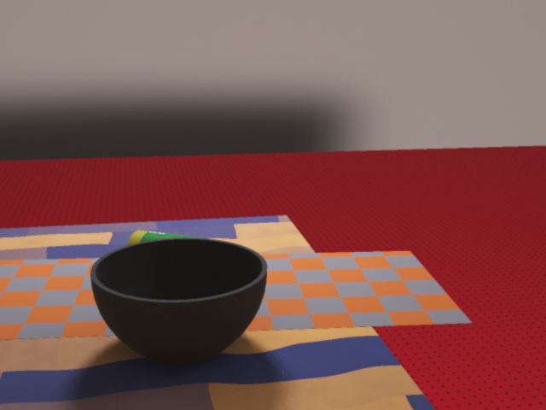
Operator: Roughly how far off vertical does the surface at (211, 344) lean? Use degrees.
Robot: approx. 32 deg
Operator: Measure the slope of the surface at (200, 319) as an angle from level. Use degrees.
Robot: approx. 82 deg
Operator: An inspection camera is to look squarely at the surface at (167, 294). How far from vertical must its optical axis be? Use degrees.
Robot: approx. 56 deg
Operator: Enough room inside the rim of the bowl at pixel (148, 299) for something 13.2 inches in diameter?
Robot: no
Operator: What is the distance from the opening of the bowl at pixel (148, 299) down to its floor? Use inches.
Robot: approx. 3.1 inches
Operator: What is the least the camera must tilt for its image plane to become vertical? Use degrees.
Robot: approx. 16 deg
